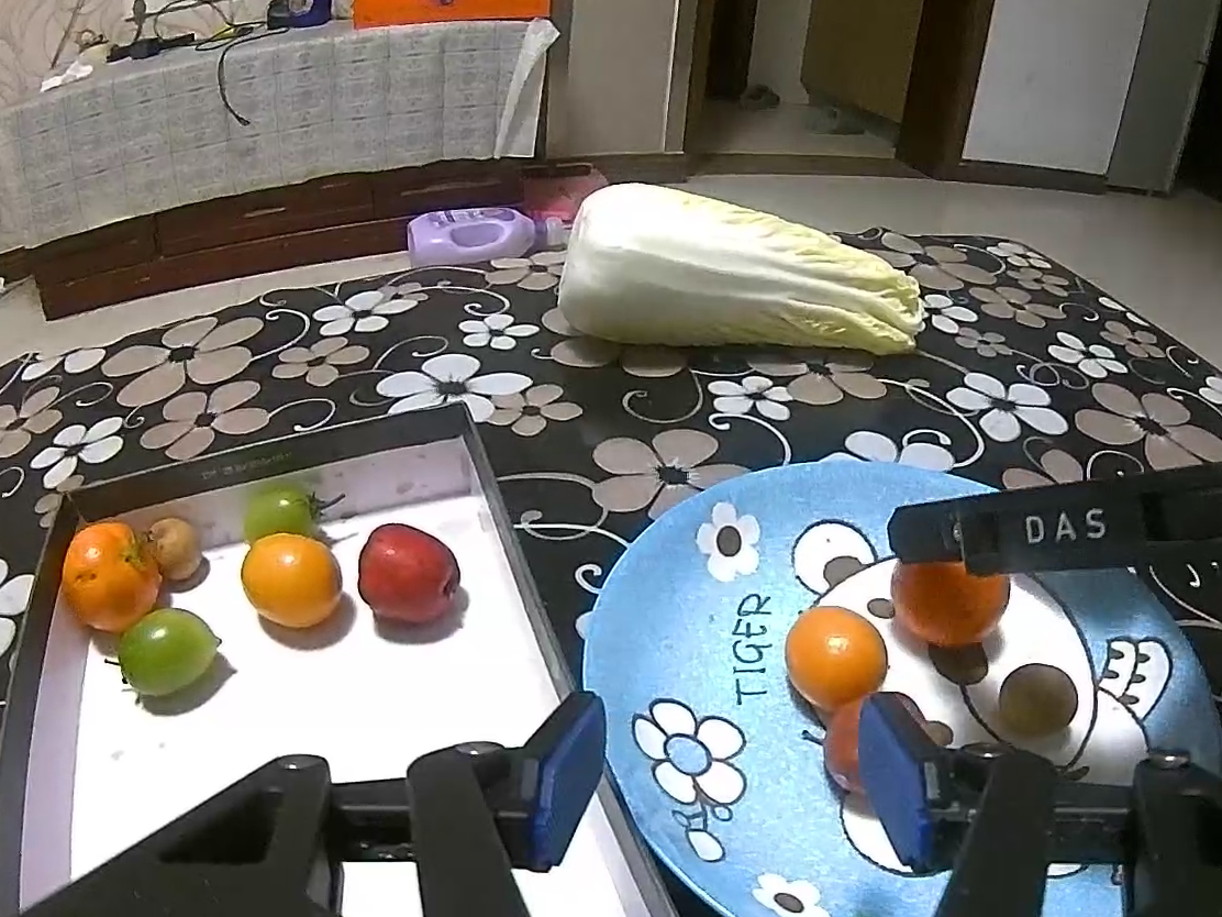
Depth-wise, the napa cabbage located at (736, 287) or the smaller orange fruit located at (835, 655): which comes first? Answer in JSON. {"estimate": "smaller orange fruit"}
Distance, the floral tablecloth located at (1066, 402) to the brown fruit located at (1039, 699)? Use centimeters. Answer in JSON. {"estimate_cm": 26.3}
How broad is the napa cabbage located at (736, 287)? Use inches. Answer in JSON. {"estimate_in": 3.0}
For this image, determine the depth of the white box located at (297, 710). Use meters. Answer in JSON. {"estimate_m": 0.234}
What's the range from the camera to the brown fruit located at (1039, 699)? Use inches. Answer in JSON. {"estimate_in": 9.8}
